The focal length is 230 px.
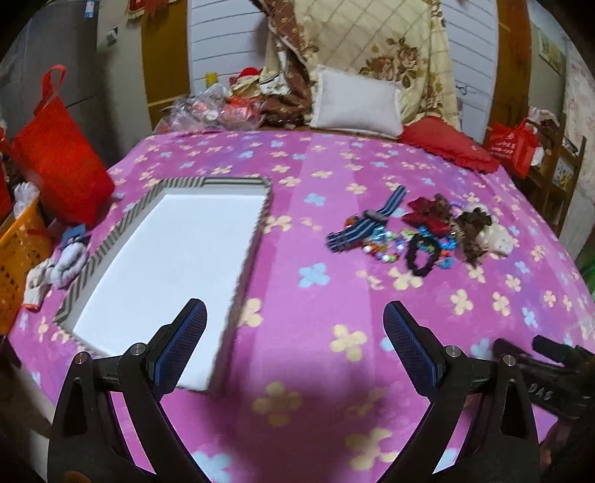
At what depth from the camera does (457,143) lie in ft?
2.009

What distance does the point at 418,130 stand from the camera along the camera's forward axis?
731 millimetres

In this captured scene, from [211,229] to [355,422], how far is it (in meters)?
0.302

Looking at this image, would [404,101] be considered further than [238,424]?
Yes

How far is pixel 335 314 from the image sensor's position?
22.7cm

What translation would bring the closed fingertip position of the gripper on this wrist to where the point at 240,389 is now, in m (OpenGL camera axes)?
(-0.047, -0.094, -0.037)

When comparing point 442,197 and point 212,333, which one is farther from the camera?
point 442,197

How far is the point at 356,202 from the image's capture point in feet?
1.261

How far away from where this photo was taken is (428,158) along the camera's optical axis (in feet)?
1.978

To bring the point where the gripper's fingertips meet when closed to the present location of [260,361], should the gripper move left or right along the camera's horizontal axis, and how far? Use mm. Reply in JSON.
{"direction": "left", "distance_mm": 31}

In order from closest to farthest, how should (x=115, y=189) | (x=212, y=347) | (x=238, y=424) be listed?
(x=238, y=424)
(x=212, y=347)
(x=115, y=189)

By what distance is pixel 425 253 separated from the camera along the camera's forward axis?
0.294 metres

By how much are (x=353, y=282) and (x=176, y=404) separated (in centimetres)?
22.9

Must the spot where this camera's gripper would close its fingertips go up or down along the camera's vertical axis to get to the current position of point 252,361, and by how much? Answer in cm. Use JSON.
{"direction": "down", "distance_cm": 7.4}

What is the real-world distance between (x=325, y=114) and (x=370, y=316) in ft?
2.905

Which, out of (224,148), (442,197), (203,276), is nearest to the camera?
(203,276)

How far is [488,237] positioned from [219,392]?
1.455 ft

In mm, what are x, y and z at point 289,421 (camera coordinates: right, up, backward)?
(-4, -147, -147)

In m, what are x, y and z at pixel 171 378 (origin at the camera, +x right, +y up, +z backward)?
(-0.046, -0.051, -0.066)

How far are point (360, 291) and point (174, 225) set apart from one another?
0.289 meters

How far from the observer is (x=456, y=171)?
1.794 ft

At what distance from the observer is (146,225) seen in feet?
1.079

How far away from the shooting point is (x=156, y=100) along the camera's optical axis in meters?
1.007

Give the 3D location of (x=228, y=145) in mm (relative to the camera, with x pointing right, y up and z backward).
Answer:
(-192, 287, -613)

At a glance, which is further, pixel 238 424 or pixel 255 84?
pixel 255 84

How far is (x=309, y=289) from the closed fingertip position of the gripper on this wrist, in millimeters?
123

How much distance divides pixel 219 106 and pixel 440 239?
0.969 m
